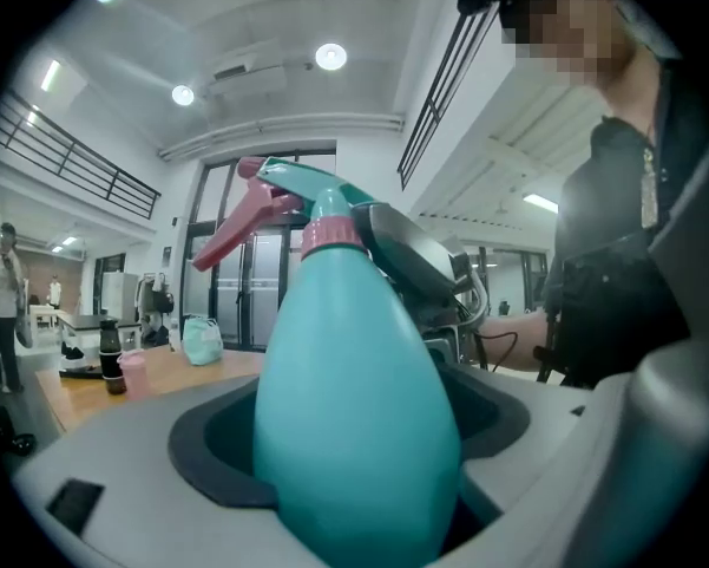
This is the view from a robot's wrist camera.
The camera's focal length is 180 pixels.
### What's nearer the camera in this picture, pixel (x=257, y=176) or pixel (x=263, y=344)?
pixel (x=257, y=176)

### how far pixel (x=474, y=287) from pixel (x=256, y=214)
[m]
0.195

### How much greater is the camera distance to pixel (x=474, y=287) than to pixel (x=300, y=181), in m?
0.029

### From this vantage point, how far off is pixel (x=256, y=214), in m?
0.113

